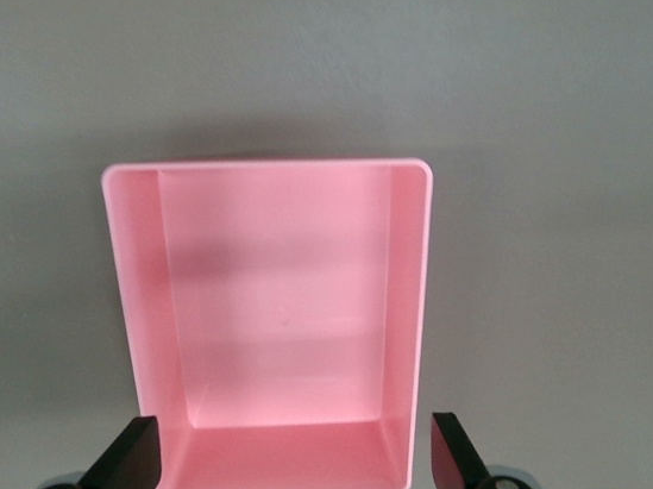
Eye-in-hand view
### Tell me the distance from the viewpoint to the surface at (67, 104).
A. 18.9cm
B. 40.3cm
B

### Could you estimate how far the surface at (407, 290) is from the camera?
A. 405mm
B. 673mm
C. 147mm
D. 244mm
A

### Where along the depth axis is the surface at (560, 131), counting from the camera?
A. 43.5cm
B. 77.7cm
A

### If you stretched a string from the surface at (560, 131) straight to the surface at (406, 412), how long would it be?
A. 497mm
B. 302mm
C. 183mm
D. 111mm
B

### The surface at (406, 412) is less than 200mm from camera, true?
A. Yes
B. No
B

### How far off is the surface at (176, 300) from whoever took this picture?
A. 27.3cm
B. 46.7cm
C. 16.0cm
B

